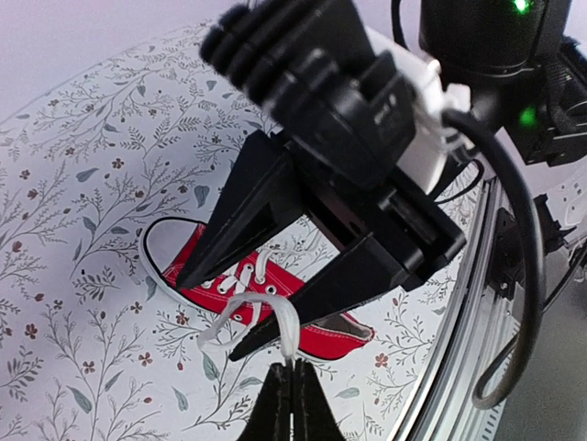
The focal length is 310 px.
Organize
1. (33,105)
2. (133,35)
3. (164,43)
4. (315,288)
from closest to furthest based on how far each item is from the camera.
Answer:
(315,288), (33,105), (133,35), (164,43)

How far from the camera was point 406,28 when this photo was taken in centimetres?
52.2

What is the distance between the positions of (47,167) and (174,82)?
0.250 metres

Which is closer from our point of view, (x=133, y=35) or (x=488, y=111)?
(x=488, y=111)

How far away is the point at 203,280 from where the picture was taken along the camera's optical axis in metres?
0.141

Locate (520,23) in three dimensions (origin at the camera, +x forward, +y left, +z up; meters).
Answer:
(0.081, -0.087, 0.073)

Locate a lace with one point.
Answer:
(288, 322)

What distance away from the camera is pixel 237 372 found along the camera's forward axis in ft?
0.938

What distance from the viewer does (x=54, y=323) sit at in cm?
25.0

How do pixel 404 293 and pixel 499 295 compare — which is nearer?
pixel 404 293

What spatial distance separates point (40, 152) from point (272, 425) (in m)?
0.464

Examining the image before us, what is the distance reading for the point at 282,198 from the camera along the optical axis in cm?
14.4

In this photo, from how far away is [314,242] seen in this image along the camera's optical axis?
387mm

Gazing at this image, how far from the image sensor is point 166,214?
351 mm

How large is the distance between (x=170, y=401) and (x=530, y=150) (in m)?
0.355

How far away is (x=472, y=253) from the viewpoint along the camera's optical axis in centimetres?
45.8

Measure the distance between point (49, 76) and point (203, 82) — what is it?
27.4cm

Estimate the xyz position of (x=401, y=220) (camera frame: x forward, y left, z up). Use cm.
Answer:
(11.3, -4.2, -0.2)
